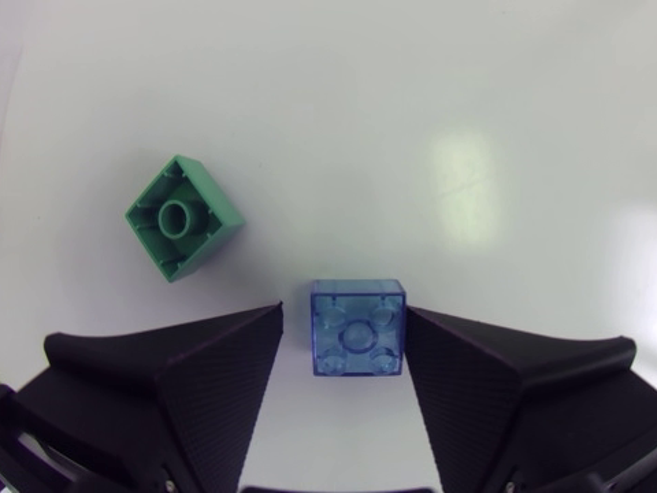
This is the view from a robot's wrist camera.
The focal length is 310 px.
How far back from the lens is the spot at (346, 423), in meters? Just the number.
0.127

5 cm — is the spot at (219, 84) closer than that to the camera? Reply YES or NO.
NO

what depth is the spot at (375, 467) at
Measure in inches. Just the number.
5.1

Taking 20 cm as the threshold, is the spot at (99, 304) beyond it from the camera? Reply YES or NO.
NO

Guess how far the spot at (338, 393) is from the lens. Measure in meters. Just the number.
0.125

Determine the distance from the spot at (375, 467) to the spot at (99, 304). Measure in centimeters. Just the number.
16.5

